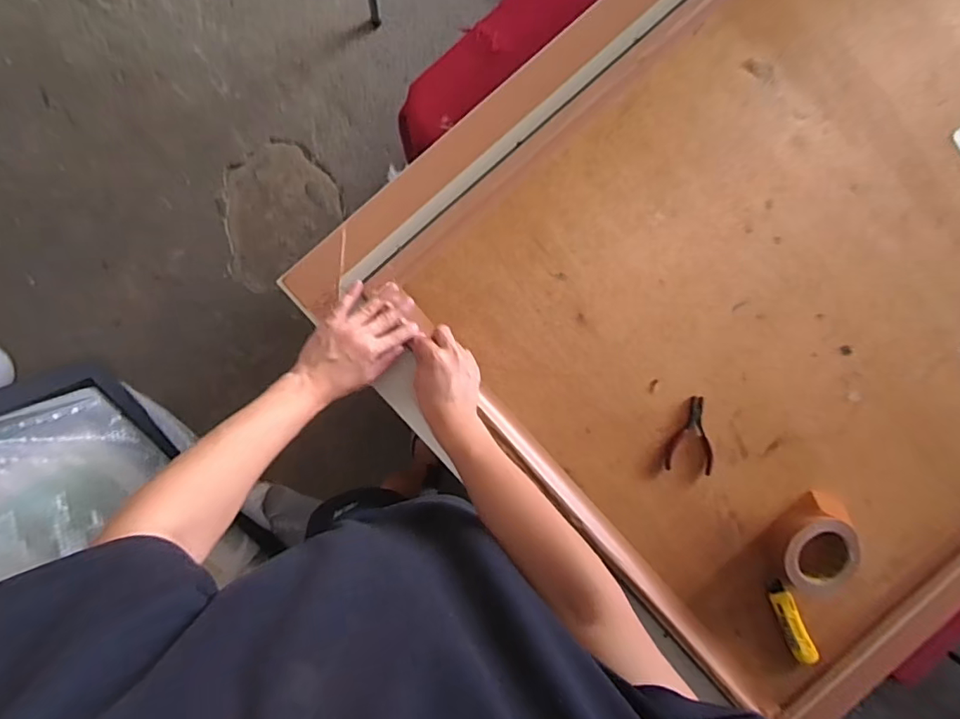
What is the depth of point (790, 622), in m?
0.795
